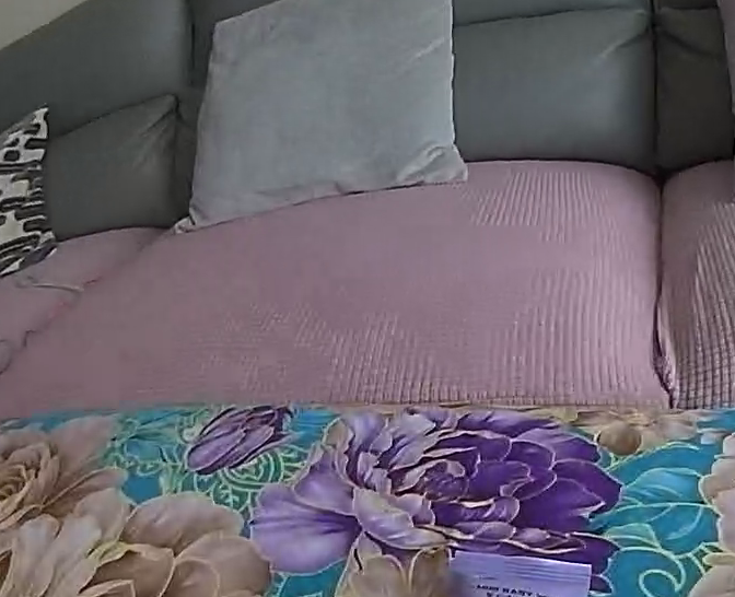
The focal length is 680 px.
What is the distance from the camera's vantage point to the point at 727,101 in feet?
2.565

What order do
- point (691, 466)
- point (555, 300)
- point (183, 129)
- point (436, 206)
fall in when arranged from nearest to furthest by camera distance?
1. point (691, 466)
2. point (555, 300)
3. point (436, 206)
4. point (183, 129)

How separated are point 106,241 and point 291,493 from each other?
0.901 meters

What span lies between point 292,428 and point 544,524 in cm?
19.4

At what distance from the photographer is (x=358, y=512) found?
0.354 metres

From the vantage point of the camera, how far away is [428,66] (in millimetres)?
852

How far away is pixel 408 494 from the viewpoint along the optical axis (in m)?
0.355

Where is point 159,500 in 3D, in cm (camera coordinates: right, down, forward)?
(-13.9, 12.1, 41.0)

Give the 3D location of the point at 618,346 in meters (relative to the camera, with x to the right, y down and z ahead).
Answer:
(0.185, 0.031, 0.475)

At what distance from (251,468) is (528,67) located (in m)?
0.699

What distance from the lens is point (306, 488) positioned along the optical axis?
15.05 inches

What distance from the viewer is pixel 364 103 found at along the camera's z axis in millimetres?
850

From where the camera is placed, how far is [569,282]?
549 millimetres

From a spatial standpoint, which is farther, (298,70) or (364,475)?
(298,70)

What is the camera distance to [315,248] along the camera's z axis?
2.324 feet

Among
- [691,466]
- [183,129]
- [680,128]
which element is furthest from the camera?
[183,129]

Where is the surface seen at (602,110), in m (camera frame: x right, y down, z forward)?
(0.301, -0.271, 0.864)

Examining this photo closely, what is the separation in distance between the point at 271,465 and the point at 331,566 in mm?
101

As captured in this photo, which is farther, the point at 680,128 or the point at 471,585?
the point at 680,128

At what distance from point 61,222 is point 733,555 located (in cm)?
126.6

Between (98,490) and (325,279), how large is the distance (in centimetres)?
28.9

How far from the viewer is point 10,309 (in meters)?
0.943

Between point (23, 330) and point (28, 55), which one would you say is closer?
point (23, 330)
